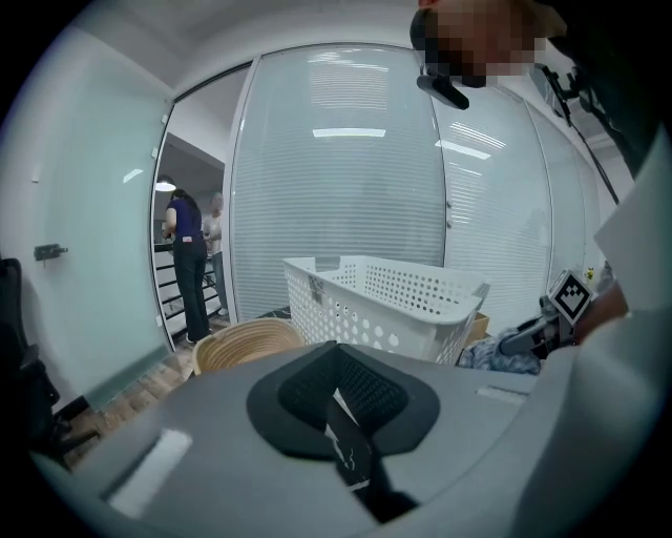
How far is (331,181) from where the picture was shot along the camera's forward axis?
688 mm

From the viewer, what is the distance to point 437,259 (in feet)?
2.330

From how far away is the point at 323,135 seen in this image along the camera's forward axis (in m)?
0.651

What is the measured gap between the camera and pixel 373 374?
6.9cm

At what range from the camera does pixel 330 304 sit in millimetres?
191

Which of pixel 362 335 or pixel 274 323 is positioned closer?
pixel 362 335

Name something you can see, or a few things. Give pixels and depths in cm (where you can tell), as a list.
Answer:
- wicker bowl (247, 342): 30.1 cm
- white perforated basket (389, 306): 11.4 cm
- cloth (505, 357)

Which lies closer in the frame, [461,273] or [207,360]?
[207,360]

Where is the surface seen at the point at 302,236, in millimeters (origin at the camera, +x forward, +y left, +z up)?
(735, 153, 140)

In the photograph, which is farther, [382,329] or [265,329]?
[265,329]

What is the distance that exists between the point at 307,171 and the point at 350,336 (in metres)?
0.759

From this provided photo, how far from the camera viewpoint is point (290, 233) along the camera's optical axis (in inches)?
28.98

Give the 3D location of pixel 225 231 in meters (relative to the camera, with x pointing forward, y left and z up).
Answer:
(0.734, 0.585, 0.184)

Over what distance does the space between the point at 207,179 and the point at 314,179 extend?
3.366 meters

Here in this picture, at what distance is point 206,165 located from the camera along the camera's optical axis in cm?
177.3

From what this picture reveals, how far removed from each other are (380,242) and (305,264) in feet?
1.474

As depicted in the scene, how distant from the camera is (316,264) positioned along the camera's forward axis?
0.749m

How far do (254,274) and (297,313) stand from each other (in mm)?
579
